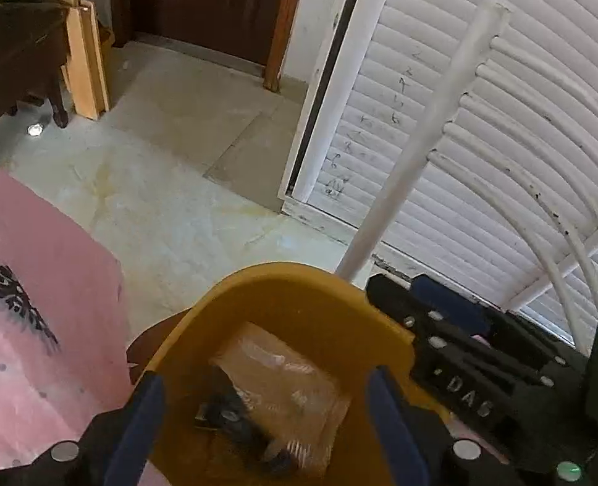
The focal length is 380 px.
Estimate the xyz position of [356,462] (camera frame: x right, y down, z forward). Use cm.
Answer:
(6.3, 22.1, 33.7)

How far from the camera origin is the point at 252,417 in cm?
34.8

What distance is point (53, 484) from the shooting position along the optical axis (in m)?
0.052

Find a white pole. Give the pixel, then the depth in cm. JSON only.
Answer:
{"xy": [415, 145], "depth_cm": 37.1}

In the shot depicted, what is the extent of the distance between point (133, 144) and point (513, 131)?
1.191m

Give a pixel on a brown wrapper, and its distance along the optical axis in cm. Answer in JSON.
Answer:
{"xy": [286, 393], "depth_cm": 35.6}

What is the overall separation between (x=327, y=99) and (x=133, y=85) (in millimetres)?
1001

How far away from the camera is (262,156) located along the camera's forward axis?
50.20 inches

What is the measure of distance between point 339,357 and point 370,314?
0.077 metres

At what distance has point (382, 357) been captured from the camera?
0.977ft

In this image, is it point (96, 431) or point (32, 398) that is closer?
point (96, 431)

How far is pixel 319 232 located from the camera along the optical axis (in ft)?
3.733

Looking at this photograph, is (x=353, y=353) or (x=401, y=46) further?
(x=401, y=46)

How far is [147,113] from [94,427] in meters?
1.422

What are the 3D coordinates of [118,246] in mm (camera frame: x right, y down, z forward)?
(-490, 1, 956)

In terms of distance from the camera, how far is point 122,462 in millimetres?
69

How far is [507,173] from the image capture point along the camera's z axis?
0.321 meters

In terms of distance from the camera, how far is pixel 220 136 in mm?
1293

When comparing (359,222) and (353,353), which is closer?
(353,353)
